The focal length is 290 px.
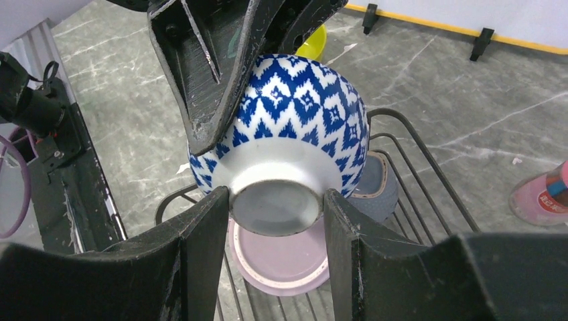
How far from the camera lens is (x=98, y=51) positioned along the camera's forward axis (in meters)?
0.56

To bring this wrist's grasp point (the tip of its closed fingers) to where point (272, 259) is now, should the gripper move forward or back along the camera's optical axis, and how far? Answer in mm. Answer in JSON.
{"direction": "forward", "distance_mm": 93}

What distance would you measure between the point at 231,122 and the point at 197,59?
0.136 feet

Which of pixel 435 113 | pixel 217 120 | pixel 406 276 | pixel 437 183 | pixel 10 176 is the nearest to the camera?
pixel 406 276

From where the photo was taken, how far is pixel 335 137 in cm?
14.3

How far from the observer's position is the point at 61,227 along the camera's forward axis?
0.43m

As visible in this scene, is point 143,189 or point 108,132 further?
point 108,132

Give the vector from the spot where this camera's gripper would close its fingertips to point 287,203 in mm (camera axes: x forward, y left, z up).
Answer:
(-4, -5, -4)

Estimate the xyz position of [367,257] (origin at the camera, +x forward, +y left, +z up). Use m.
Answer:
(0.069, -0.019, -0.023)

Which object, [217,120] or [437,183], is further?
[437,183]

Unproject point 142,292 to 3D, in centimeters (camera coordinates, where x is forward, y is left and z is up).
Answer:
(6.0, 3.1, -2.8)

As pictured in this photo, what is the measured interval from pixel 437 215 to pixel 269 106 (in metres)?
0.28

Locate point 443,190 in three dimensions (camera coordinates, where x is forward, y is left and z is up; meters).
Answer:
(0.334, -0.178, -0.036)

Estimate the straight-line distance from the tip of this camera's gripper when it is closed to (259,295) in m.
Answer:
0.23

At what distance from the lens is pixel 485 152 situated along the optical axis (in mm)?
339

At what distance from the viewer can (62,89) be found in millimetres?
539

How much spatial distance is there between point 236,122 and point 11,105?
18.54 inches

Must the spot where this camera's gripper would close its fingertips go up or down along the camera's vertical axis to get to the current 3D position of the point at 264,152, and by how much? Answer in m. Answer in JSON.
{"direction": "up", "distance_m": 0.022}

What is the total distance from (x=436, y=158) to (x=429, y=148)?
0.050 ft

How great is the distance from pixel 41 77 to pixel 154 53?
252 mm

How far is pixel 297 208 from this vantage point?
0.485 feet

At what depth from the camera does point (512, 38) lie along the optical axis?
13.87 inches

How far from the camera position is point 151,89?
1.624 feet

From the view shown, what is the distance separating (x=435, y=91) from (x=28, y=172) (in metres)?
0.62

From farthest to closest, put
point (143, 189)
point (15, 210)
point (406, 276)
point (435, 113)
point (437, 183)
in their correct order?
point (15, 210), point (143, 189), point (435, 113), point (437, 183), point (406, 276)

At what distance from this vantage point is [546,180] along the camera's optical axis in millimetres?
254

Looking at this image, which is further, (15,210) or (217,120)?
(15,210)
